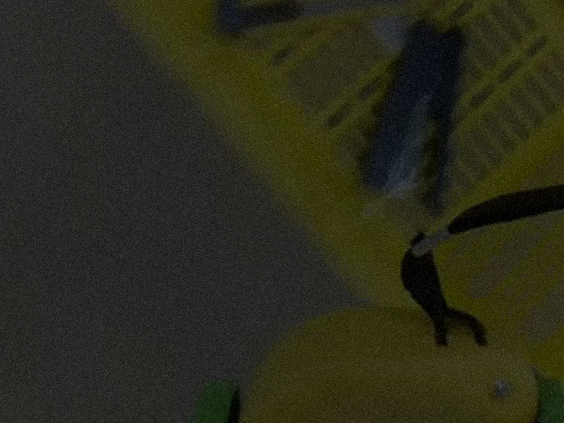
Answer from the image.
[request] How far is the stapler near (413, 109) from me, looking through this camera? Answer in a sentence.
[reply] From the viewpoint of this photo, the stapler near (413, 109) is 453mm away.
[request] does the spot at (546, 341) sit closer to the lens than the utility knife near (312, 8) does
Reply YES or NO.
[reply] YES
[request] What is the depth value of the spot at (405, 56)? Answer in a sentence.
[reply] As far as I can tell, the spot at (405, 56) is 453mm from the camera.
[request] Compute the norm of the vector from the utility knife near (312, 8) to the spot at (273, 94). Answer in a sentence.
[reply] The estimated distance from the spot at (273, 94) to the utility knife near (312, 8) is 59mm.
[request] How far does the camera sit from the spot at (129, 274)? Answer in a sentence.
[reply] Looking through the camera, the spot at (129, 274) is about 487mm away.
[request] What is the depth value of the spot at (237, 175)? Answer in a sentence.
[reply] The spot at (237, 175) appears at a camera distance of 486mm.
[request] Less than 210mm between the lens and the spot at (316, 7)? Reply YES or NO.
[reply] NO
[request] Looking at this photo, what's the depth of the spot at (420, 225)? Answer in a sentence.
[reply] The distance between the lens and the spot at (420, 225) is 489mm.
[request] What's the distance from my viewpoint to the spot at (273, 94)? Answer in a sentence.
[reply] Seen from the camera, the spot at (273, 94) lies at a depth of 474mm.
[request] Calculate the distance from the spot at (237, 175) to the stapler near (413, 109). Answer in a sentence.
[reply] The spot at (237, 175) and the stapler near (413, 109) are 121mm apart.
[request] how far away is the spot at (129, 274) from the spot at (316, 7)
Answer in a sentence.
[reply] Taking depth into account, the spot at (316, 7) and the spot at (129, 274) are 210mm apart.
